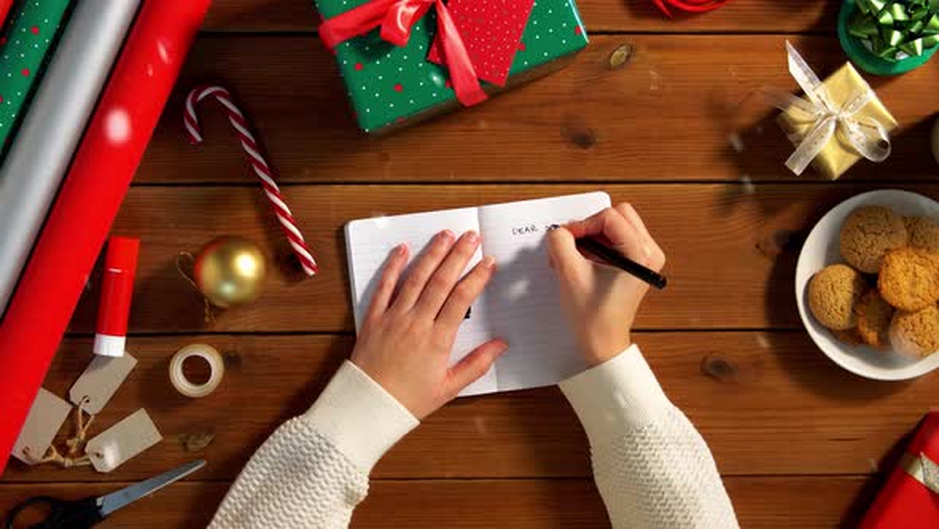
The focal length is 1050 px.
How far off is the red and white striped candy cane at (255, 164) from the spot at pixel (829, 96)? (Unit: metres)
Close to 0.529 m.
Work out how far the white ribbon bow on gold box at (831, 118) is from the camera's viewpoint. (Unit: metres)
Close to 0.957 m.
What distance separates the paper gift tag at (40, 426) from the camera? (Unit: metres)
Approximately 0.988 m.
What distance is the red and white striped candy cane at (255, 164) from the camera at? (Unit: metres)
Estimated at 0.965 m.
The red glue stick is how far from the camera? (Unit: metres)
The camera is 0.959 m from the red glue stick.
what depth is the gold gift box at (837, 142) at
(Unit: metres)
Looks like 0.970 m.
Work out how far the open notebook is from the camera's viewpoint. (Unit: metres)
I'd estimate 0.993 m.
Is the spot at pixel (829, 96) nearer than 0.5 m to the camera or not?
no
